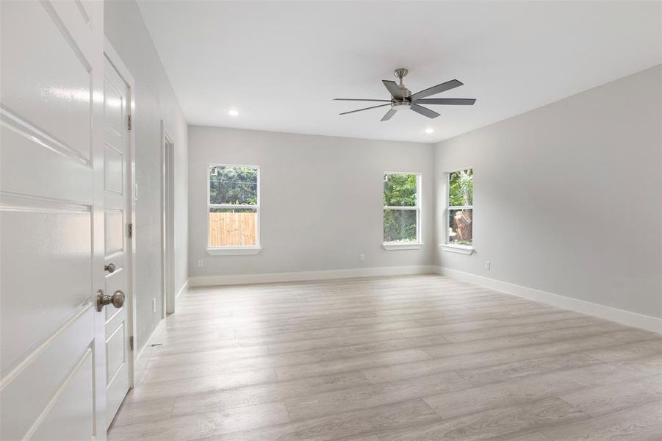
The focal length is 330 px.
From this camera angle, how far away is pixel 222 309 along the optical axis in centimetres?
412

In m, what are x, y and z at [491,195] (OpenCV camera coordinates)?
(2.59, -0.41, 5.35)

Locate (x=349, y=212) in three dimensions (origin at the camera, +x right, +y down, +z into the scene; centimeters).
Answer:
(35, -16, 626)

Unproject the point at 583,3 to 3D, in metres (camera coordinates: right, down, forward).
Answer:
(1.78, -1.53, 2.34)

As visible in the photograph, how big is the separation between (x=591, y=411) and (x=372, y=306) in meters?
2.53

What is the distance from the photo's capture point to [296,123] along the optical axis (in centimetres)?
532

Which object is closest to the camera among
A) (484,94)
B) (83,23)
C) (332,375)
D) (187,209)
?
(83,23)

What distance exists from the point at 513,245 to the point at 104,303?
17.2 ft

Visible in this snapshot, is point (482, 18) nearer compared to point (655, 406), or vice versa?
point (655, 406)

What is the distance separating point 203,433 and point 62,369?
137 cm

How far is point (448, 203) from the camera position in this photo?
258 inches

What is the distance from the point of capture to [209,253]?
5.48 m

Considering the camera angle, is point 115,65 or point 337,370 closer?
point 115,65

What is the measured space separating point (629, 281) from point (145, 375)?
4.69 metres

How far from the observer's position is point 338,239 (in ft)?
20.3

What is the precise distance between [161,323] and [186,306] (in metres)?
1.07

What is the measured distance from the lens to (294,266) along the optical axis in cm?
594

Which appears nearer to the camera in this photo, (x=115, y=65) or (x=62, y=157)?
(x=62, y=157)

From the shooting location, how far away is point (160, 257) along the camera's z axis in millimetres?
3125

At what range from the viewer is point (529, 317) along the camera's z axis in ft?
12.5

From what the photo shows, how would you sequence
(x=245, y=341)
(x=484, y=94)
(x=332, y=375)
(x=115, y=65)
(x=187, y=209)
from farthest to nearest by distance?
(x=187, y=209)
(x=484, y=94)
(x=245, y=341)
(x=332, y=375)
(x=115, y=65)

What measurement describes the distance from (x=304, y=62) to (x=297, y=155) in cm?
278

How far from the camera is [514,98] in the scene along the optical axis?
13.6 feet
